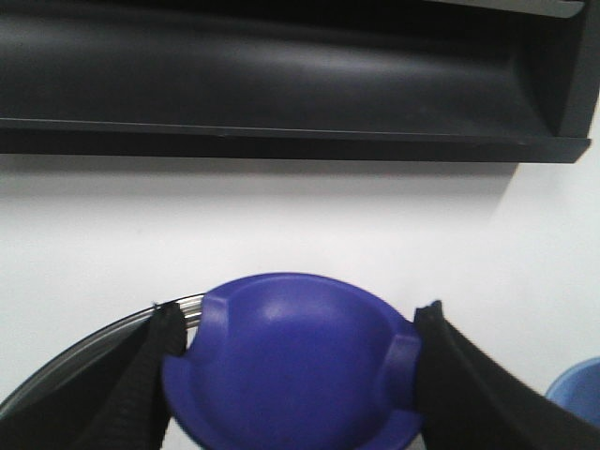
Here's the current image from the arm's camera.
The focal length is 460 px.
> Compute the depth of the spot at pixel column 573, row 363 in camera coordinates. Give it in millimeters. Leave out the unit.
569
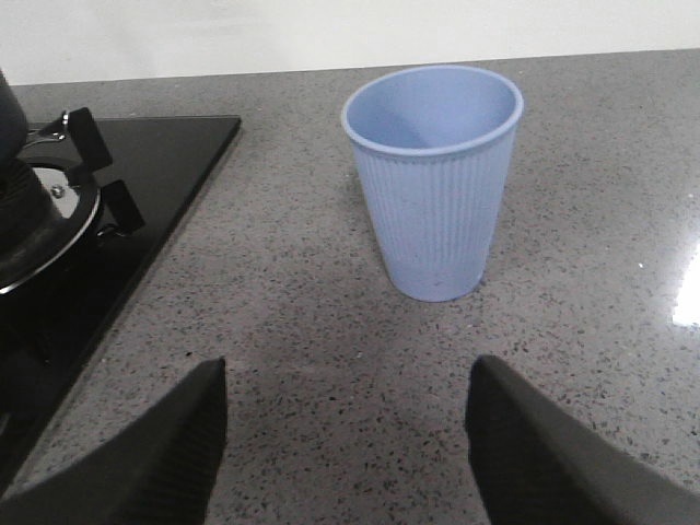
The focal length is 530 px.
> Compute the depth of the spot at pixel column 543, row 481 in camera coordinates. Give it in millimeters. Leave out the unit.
80
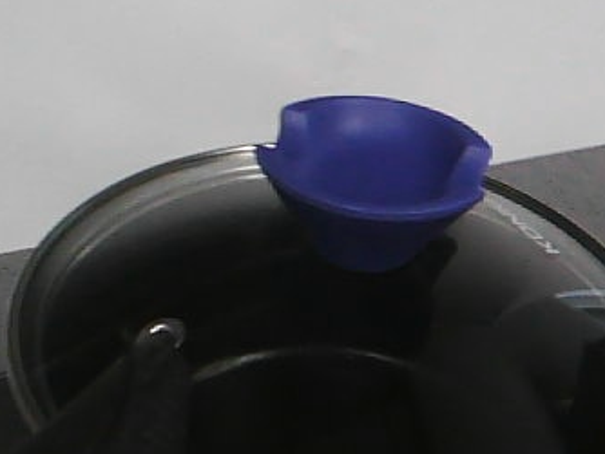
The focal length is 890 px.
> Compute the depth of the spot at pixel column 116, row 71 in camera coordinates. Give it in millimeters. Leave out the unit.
466
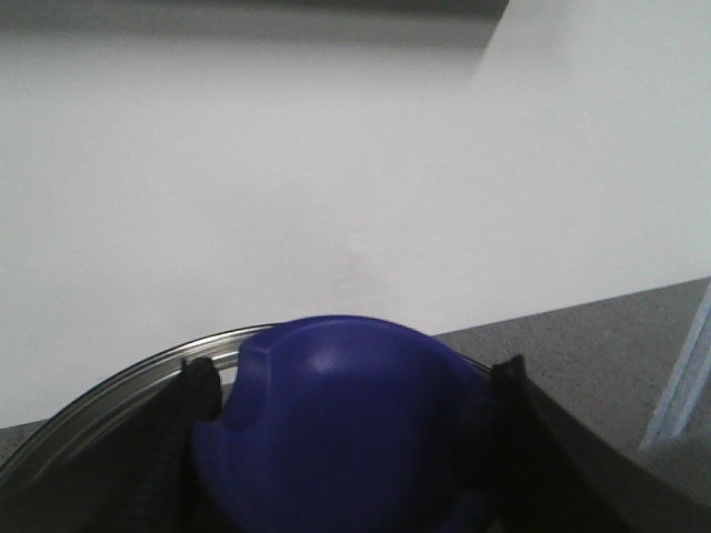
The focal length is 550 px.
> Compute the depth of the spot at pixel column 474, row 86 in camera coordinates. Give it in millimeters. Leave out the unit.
422
